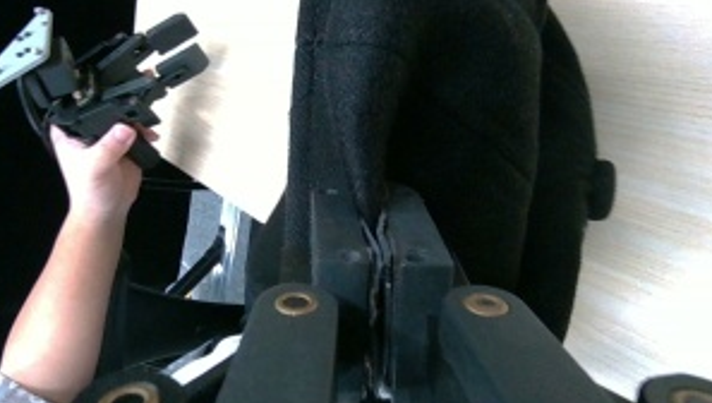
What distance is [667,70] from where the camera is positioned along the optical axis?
21.5 cm

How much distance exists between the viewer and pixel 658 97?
0.22 m

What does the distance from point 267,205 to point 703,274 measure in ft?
0.96

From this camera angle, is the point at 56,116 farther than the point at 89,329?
No

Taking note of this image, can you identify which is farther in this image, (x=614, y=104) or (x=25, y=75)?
(x=25, y=75)

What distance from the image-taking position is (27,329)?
457 millimetres

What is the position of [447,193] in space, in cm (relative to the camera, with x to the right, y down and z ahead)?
(2.2, -0.2, 12.8)

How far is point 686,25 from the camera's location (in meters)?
0.21

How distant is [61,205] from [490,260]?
133.7 cm

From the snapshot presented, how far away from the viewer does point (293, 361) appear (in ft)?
0.20

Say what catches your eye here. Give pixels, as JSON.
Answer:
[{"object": "black fabric", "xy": [432, 80]}]

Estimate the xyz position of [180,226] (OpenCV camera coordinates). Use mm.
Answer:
(-550, 79, 1601)

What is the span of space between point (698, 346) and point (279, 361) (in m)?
0.21

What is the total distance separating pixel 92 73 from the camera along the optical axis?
0.42 meters

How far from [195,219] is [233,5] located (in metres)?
1.26

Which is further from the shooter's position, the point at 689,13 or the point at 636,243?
the point at 636,243

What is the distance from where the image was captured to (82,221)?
17.70 inches

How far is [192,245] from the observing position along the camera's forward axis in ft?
5.37
